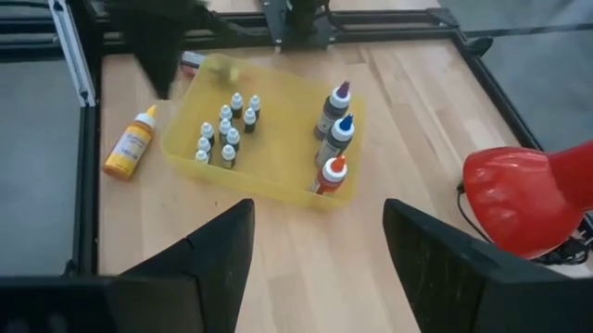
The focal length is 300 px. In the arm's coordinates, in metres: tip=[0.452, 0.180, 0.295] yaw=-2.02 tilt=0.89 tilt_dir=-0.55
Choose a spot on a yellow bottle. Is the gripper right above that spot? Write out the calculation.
Yellow bottle: at (122, 160)
Where the gripper would land: (274, 300)
Gap right in the picture ~ -0.208 m
Gap up in the picture ~ 0.162 m
Picture right, in the arm's axes = (cos(yaw), sin(yaw)) = (cos(-2.02), sin(-2.02)) = (-0.434, -0.901)
Picture up, in the arm's axes = (-sin(yaw), cos(yaw)) = (0.901, -0.434)
Move = gap right * picture right + gap up * picture up = -0.208 * (-0.434, -0.901) + 0.162 * (0.901, -0.434) = (0.236, 0.117) m
New position = tip + move = (0.452, 0.180) + (0.236, 0.117) = (0.688, 0.297) m
Length of the move = sqrt(0.236**2 + 0.117**2) = 0.263 m
Lined up (within 0.02 m)? 0.263 >= 0.02, so no
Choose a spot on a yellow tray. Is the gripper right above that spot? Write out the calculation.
Yellow tray: at (274, 171)
Where the gripper would land: (274, 300)
Gap right in the picture ~ -0.006 m
Gap up in the picture ~ 0.177 m
Picture right, in the arm's axes = (cos(yaw), sin(yaw)) = (cos(-2.02), sin(-2.02)) = (-0.434, -0.901)
Picture up, in the arm's axes = (-sin(yaw), cos(yaw)) = (0.901, -0.434)
Move = gap right * picture right + gap up * picture up = -0.006 * (-0.434, -0.901) + 0.177 * (0.901, -0.434) = (0.162, -0.071) m
New position = tip + move = (0.452, 0.180) + (0.162, -0.071) = (0.614, 0.109) m
Length of the move = sqrt(0.162**2 + (-0.071)**2) = 0.177 m
Lined up (within 0.02 m)? 0.177 >= 0.02, so no
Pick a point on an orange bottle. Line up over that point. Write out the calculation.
Orange bottle: at (330, 177)
Where the gripper would land: (274, 300)
Gap right in the picture ~ 0.057 m
Gap up in the picture ~ 0.128 m
Picture right, in the arm's axes = (cos(yaw), sin(yaw)) = (cos(-2.02), sin(-2.02)) = (-0.434, -0.901)
Picture up, in the arm's axes = (-sin(yaw), cos(yaw)) = (0.901, -0.434)
Move = gap right * picture right + gap up * picture up = 0.057 * (-0.434, -0.901) + 0.128 * (0.901, -0.434) = (0.091, -0.107) m
New position = tip + move = (0.452, 0.180) + (0.091, -0.107) = (0.543, 0.073) m
Length of the move = sqrt(0.091**2 + (-0.107)**2) = 0.140 m
Lined up to begin with (within 0.02 m)? 0.140 >= 0.02, so no
